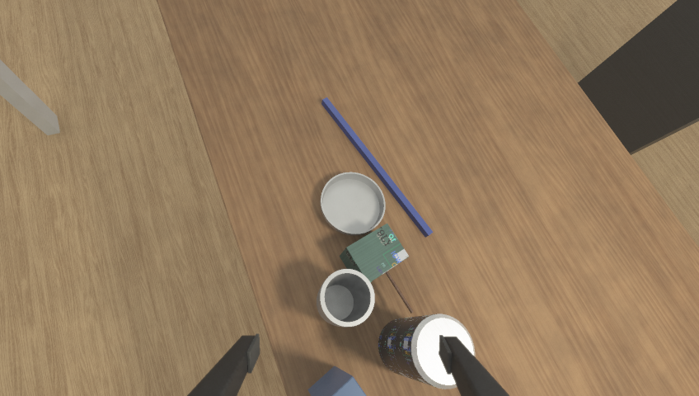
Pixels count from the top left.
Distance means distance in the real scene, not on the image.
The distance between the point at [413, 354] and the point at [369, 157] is 28.9 centimeters.
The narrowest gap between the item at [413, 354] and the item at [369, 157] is 12.0 centimeters.
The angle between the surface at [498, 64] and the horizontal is 0 degrees.
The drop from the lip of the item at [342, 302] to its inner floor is 7.2 centimeters.
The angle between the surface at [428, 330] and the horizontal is 1 degree.
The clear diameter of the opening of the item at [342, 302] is 5.2 centimeters.
